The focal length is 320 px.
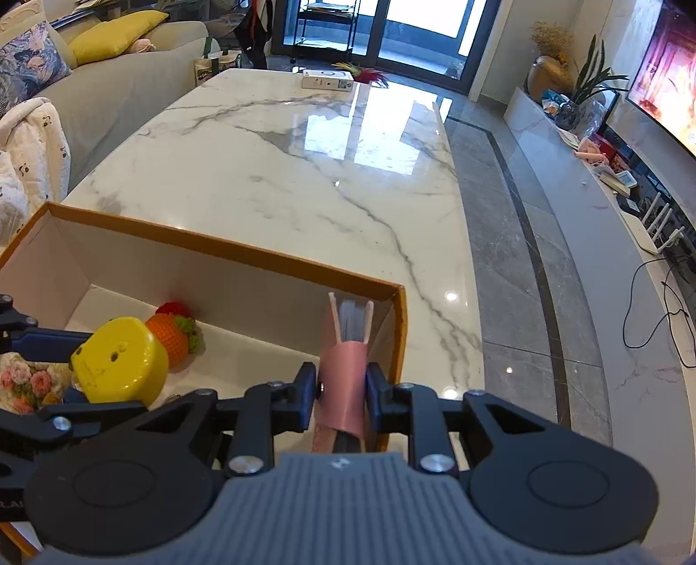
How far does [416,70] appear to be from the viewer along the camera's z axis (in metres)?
2.115

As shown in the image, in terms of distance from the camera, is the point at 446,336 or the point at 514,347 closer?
the point at 446,336

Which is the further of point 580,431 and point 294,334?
point 580,431

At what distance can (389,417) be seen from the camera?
0.300 feet

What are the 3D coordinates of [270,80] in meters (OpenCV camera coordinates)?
(-0.178, -0.517, 0.656)

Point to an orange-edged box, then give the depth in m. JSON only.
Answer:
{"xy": [244, 254], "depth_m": 0.182}

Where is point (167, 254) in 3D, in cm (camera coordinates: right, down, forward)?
(-11.7, -2.6, 19.5)

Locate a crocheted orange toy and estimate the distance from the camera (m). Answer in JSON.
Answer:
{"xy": [174, 333], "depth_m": 0.222}

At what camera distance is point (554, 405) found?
70.9 cm

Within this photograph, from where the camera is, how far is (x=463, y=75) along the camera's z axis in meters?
2.076

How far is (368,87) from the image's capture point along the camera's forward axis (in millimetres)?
702

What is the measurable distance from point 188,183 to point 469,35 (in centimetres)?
270.2

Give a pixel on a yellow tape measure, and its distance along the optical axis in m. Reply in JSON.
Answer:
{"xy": [120, 361], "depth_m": 0.122}

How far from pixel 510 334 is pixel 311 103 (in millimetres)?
773

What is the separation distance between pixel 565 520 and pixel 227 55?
1.603 metres

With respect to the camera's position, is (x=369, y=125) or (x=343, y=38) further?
(x=343, y=38)

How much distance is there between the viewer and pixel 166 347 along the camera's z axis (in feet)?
0.711

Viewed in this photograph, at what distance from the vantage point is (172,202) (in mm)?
359

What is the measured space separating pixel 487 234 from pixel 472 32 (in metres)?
2.076

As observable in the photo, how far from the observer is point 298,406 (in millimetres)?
91

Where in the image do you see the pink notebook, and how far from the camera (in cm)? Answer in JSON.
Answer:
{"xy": [344, 383], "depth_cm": 12.0}
